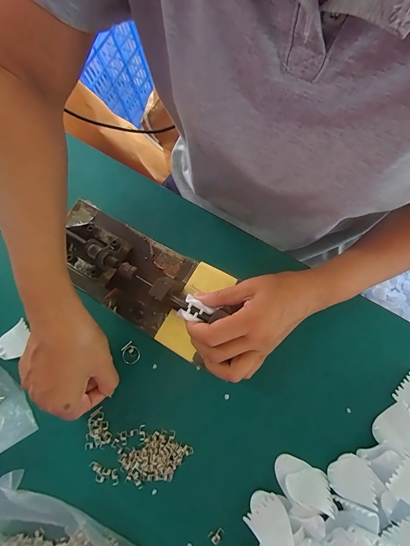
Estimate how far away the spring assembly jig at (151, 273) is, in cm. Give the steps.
Edges: (76, 201), (234, 283)
Physical size ≈ 20.7 cm
Size in the image = √((234 − 76)² + (283 − 201)²) = 178 px
Focal length ≈ 280 px
Depth = focal length × physical size / size in the image = 280 × 20.7 / 178 = 32.6 cm
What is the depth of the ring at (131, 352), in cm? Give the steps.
Edges: (122, 346), (137, 362)
Physical size ≈ 2.5 cm
Size in the image = √((137 − 122)² + (362 − 346)²) = 22 px
Depth = focal length × physical size / size in the image = 280 × 2.5 / 22 = 31.8 cm
